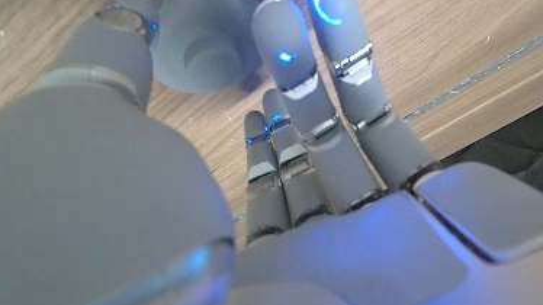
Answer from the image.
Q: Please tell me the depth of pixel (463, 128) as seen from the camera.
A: Its depth is about 0.432 m.
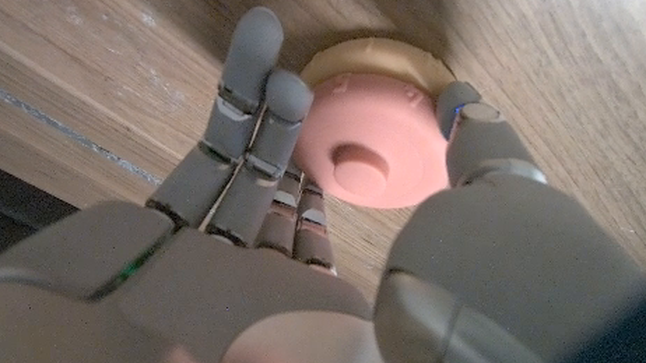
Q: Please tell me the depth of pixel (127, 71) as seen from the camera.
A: Its depth is about 0.199 m.
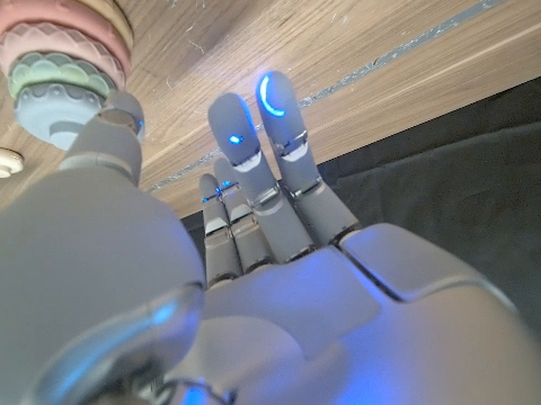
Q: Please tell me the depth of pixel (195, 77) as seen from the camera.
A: Its depth is about 0.273 m.
